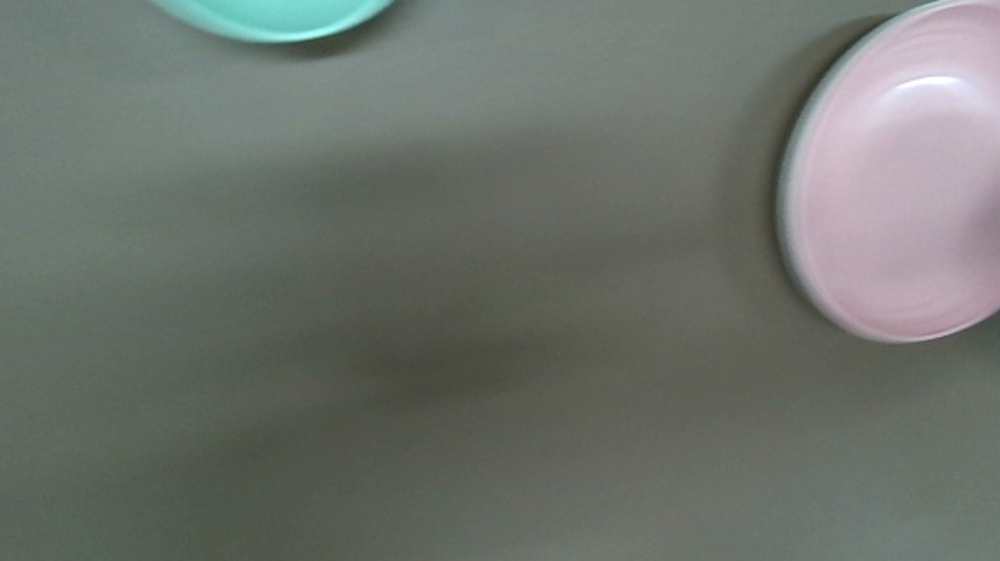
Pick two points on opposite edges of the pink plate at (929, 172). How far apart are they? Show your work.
True size ≈ 20.3 cm
Edges: (926, 6), (926, 338)
Size in the image = 338 − 6 = 332 px
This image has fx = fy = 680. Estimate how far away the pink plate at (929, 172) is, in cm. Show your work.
Depth = focal length × true size ÷ size in the image = 680 × 20.3 ÷ 332 = 41.6 cm
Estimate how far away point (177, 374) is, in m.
0.372
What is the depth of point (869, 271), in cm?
42.7
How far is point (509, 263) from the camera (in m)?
0.390
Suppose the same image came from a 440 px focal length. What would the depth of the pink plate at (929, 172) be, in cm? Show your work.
Depth = focal length × true size ÷ size in the image = 440 × 20.3 ÷ 332 = 26.9 cm
